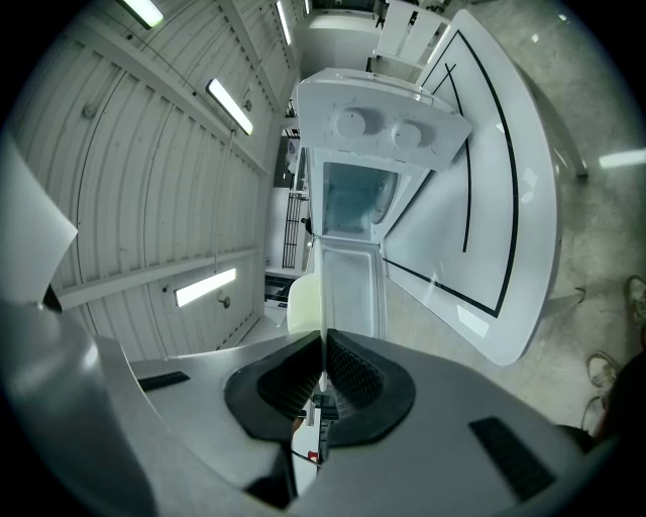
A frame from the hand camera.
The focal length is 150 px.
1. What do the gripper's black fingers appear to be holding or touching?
the edge of an open door
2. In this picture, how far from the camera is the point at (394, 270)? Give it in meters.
0.41 m
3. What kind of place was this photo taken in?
an indoor workspace with a ribbed white ceiling
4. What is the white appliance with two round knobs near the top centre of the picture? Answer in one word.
microwave
